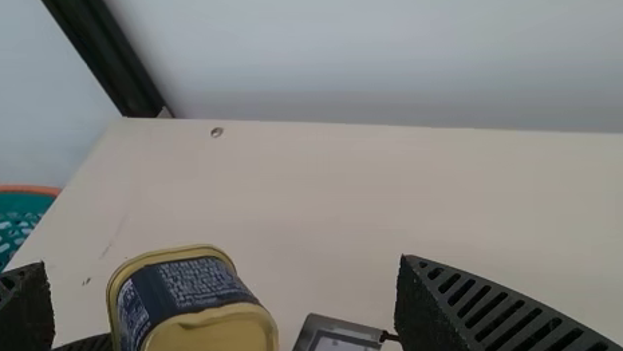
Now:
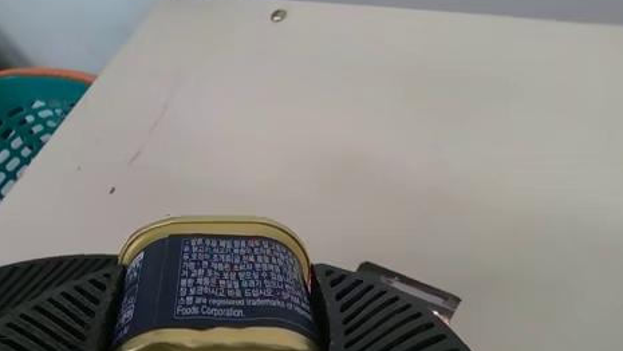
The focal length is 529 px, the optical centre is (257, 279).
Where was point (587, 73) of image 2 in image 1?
[451, 161]
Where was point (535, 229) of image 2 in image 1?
hidden
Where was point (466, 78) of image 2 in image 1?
[368, 170]
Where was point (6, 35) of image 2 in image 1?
out of view
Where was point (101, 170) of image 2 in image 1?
[74, 266]
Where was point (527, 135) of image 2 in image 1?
[417, 208]
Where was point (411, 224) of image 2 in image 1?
[342, 280]
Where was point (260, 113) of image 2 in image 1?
[211, 208]
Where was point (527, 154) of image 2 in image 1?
[418, 221]
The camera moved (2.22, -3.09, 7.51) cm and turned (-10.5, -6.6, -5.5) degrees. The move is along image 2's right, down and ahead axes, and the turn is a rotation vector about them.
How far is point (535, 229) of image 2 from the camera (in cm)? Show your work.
Match in image 1: hidden, so can't triangulate
Depth by eye ≈ 28.2 cm
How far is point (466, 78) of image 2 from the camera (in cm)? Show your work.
Match in image 1: (368, 170)
Lens distortion: small
With the camera's turn undone = (368, 170) rotated by (10.5, 6.6, 5.5) degrees = (458, 74)
Disparity in x = 458 - 466 = -8 px, too small to triangulate
Depth by eye ≈ 34.6 cm
